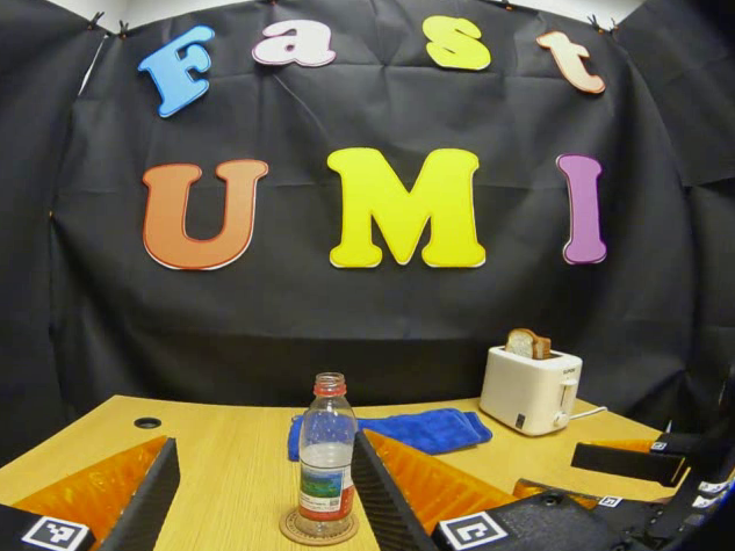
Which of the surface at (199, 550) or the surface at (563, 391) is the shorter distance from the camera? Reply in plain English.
In this photo, of the surface at (199, 550) and the surface at (563, 391), the one closer to the camera is the surface at (199, 550).
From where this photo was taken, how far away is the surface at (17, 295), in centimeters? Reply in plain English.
From the viewpoint of this photo, the surface at (17, 295) is 49.0 centimeters away.
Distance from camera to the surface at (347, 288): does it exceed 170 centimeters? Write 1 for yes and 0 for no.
0
